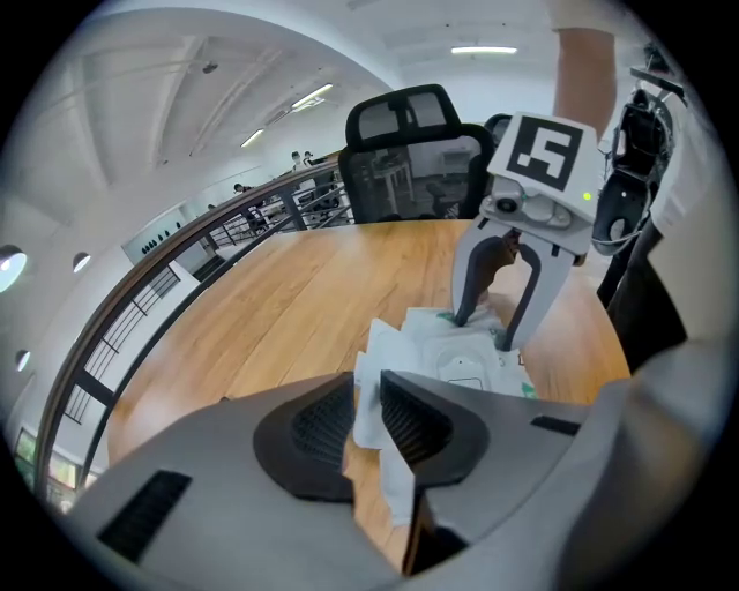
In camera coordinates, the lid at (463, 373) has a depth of 12.2 centimeters.
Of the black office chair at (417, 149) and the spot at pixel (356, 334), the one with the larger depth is the black office chair at (417, 149).
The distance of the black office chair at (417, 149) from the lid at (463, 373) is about 58.9 centimeters.
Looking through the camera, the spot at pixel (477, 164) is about 39.0 centimeters away.
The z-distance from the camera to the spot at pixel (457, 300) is 16.2 centimeters.
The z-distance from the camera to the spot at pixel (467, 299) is 15.7 centimeters.
